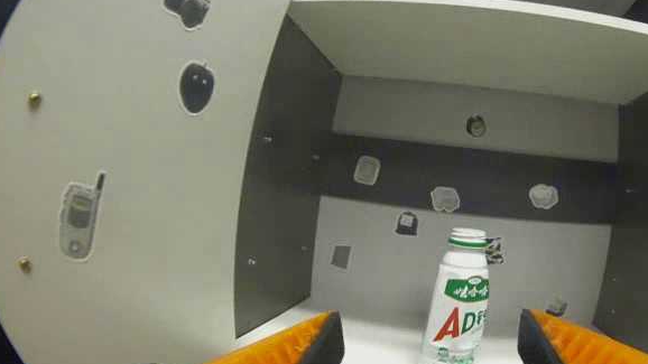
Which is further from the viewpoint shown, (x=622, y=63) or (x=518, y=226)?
(x=518, y=226)

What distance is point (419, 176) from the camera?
0.550 metres

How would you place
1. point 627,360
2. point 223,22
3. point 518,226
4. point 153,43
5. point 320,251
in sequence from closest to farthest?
point 627,360, point 153,43, point 223,22, point 518,226, point 320,251

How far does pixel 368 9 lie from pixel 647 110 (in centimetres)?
41.5

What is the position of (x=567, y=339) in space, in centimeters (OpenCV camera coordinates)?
(8.4, 7.2, 10.0)

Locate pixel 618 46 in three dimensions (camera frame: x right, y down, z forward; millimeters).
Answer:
(310, -166, 263)

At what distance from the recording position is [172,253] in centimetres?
26.0

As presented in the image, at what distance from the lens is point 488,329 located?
485 mm

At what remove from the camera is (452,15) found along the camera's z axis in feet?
1.024

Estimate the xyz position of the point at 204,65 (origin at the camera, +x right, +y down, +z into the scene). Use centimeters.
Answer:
(-9.9, -9.7, 25.8)

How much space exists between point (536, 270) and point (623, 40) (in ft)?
1.350

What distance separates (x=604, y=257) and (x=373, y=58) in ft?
1.702

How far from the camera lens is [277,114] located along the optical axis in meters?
0.415

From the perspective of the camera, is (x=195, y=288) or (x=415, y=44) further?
(x=415, y=44)

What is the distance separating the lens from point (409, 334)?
0.478m

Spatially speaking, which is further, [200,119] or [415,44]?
[415,44]

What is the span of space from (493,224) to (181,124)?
46.5cm

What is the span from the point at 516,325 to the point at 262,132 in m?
0.506

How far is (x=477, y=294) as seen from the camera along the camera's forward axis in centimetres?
29.9

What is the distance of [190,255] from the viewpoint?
0.922ft

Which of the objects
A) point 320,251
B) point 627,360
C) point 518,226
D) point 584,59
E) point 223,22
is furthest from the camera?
point 320,251

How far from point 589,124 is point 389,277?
1.437 feet

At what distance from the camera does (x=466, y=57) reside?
412 millimetres
